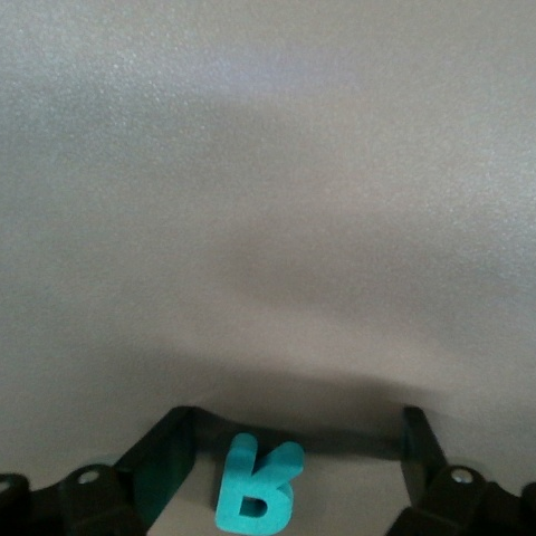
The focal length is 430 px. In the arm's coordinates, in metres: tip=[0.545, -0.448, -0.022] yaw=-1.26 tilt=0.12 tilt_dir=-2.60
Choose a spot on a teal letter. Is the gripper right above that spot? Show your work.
Teal letter: at (255, 507)
Going straight down, the gripper lands at: (296, 436)
Gap right in the image: about -0.014 m
Gap up in the image: about -0.014 m
Image right, in the arm's axes = (cos(yaw), sin(yaw)) = (cos(-1.26), sin(-1.26)) = (0.306, -0.952)
Image up, in the arm's axes = (-sin(yaw), cos(yaw)) = (0.952, 0.306)
Move = gap right * image right + gap up * image up = -0.014 * (0.306, -0.952) + (-0.014) * (0.952, 0.306) = (-0.018, 0.009) m
New position = tip + move = (0.545, -0.448) + (-0.018, 0.009) = (0.527, -0.439) m
Distance to move = sqrt((-0.018)^2 + 0.009^2) = 0.02012 m
Lined up (within 0.02 m)? 0.02012 >= 0.02, so no
